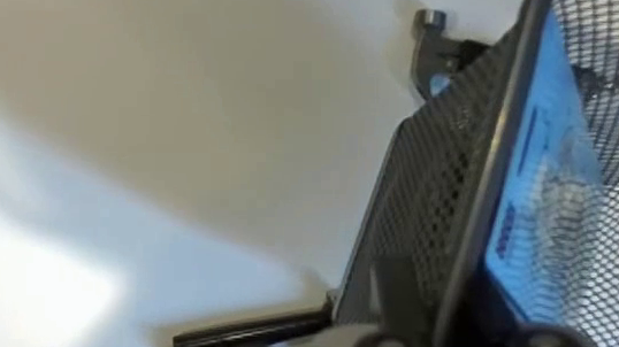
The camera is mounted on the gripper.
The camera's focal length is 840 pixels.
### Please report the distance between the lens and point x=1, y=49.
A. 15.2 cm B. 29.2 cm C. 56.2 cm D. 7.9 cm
B

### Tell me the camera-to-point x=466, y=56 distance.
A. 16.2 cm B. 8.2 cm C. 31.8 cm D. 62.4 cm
C

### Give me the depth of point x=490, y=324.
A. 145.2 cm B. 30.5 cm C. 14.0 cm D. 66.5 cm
C

